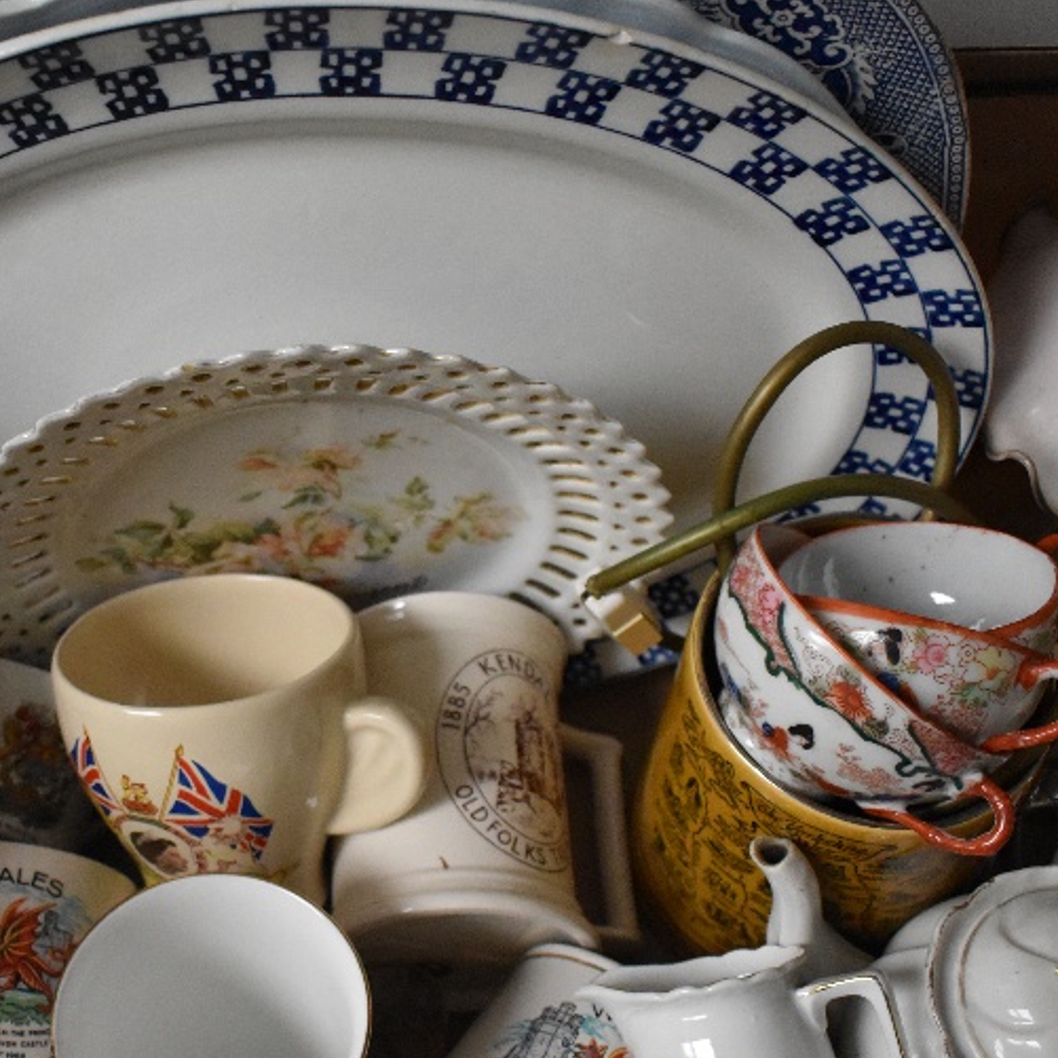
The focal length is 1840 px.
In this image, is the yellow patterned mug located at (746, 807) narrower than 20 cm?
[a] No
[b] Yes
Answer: b
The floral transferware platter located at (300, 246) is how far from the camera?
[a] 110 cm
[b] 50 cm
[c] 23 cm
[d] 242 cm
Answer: b
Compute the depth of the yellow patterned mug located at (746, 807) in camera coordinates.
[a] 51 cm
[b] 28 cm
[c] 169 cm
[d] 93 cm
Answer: a
